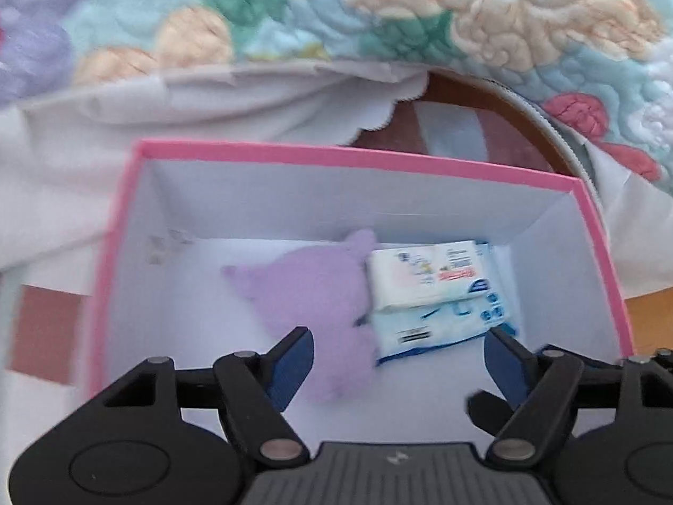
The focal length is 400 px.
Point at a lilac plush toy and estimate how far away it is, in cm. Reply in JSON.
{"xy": [316, 287], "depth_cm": 24.1}
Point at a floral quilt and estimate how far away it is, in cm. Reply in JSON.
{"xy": [663, 35], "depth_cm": 14.4}
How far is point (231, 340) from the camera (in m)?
0.24
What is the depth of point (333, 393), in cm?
22.7
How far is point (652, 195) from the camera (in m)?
0.25
